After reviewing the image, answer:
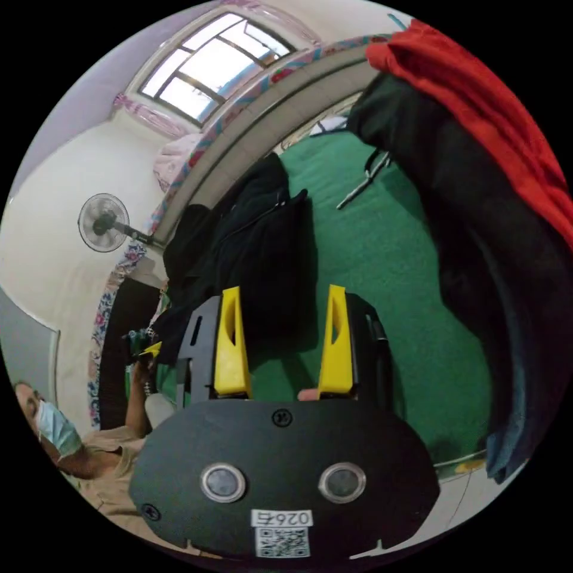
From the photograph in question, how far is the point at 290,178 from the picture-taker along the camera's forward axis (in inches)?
18.97

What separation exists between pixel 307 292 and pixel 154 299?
2.022 meters

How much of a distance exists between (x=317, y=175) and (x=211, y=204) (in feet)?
5.114

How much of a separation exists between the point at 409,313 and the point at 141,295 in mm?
2213

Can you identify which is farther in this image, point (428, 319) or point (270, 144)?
point (270, 144)

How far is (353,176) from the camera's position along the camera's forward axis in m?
0.310

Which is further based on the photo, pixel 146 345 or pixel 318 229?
pixel 146 345

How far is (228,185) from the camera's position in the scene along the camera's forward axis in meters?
1.392

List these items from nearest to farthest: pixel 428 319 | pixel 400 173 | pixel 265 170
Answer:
pixel 428 319 → pixel 400 173 → pixel 265 170

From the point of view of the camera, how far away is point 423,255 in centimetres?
18.8

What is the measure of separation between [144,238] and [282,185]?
1765 millimetres

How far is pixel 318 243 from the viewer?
1.050 feet

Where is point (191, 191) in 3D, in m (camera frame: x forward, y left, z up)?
(1.353, 0.969, 0.991)

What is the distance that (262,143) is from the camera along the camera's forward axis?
1090mm

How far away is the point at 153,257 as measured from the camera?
178.3cm

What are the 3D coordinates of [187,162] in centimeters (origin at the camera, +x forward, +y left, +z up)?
(108.5, 90.4, 114.8)

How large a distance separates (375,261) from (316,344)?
0.159 metres

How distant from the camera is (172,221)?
1.583 meters

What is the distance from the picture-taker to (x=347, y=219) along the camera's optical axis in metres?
0.291

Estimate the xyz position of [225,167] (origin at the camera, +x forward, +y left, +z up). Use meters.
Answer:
(1.229, 0.576, 1.116)

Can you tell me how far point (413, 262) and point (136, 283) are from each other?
7.431 ft

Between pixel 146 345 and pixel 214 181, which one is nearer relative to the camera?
pixel 146 345

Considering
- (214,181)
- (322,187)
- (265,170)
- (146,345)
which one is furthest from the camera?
(214,181)
